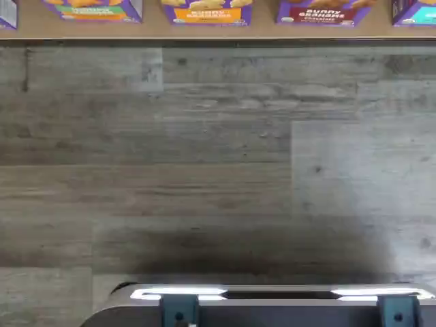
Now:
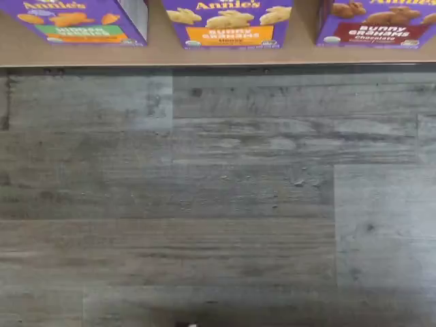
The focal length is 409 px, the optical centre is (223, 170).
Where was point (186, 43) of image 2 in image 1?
[174, 21]
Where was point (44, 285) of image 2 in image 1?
[61, 217]
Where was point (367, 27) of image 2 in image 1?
[312, 10]
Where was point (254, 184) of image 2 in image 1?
[228, 136]
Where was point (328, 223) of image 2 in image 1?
[286, 167]
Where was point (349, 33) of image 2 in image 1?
[299, 14]
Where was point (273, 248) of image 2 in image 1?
[243, 187]
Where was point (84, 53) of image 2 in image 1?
[91, 28]
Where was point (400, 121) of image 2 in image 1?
[343, 86]
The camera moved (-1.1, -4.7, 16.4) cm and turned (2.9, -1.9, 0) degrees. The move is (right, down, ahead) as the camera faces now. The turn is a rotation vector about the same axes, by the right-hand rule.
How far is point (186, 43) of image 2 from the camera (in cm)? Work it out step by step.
In image 1: (174, 21)
Lens distortion: small
Corrected for the turn = (174, 21) rotated by (-2.9, 1.9, 0) degrees = (188, 45)
Parallax in x = 188 - 186 = 2 px, too small to triangulate
Depth by eye ≈ 55.1 cm
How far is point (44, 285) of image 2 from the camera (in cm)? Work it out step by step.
In image 1: (61, 217)
Lens distortion: small
Corrected for the turn = (61, 217) rotated by (-2.9, 1.9, 0) degrees = (75, 237)
Parallax in y = 237 - 285 = -48 px
Pixels from centre = 237 - 170 = 67 px
Depth = (focal length × move down - pixels from centre × move ahead) / parallax = (409 × (-4.7) - 67 × 16.4) / (-48) = (-1922.3 - 1098.8) / (-48) = -3021.1 / (-48) = 62.9 cm
